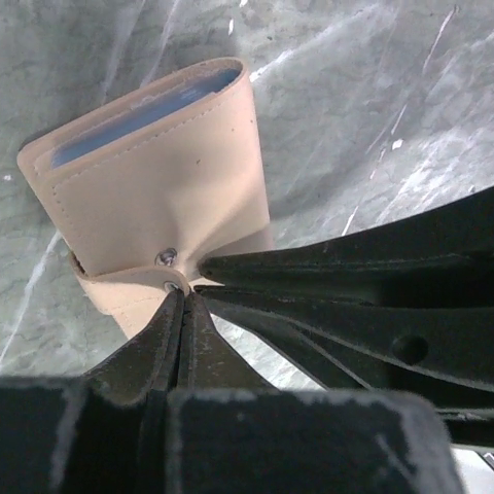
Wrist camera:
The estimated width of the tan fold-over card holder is 7.0 cm.
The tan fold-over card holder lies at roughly 14.2 cm from the camera.
